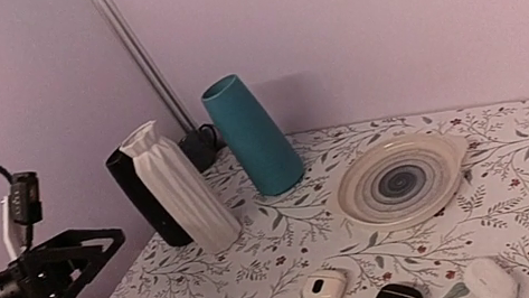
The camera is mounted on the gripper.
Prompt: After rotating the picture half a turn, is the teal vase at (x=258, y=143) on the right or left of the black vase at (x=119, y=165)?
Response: Left.

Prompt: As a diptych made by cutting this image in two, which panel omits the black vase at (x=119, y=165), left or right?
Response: Right.

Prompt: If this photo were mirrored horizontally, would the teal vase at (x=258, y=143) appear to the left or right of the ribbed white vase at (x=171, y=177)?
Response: Left.

